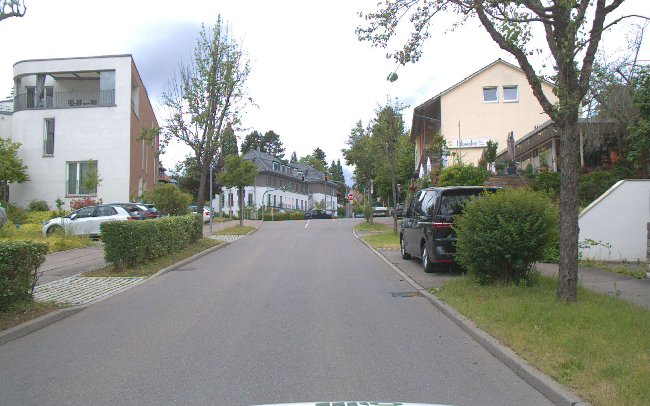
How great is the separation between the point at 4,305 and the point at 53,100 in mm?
38380

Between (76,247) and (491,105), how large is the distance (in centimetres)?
3037

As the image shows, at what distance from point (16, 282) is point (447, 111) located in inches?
1422

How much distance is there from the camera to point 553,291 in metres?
8.08

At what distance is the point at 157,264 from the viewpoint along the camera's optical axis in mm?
14598

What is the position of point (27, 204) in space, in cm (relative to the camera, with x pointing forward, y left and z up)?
(3784, 2097, -34)

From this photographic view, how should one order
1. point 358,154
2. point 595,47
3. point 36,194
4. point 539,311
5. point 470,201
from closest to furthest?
point 539,311
point 595,47
point 470,201
point 358,154
point 36,194

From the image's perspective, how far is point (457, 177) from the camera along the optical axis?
25.2 meters

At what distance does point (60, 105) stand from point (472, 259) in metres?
40.4

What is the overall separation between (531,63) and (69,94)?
135ft

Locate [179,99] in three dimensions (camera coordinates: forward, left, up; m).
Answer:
(21.19, 5.85, 3.71)

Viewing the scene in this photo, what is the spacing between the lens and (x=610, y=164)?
26.0 m

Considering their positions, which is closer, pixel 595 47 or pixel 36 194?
pixel 595 47

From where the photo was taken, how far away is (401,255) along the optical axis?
649 inches

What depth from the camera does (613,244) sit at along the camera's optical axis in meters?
14.3

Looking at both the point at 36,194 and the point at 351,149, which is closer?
the point at 351,149

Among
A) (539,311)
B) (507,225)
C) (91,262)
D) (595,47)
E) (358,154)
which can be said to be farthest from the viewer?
(358,154)

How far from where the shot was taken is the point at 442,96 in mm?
40608

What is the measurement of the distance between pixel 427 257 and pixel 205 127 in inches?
473

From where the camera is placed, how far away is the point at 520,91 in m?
40.0

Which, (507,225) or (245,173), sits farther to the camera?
(245,173)

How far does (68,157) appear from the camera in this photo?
37743 millimetres

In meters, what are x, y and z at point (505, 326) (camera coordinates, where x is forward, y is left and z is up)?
(6.28, -2.01, -1.39)
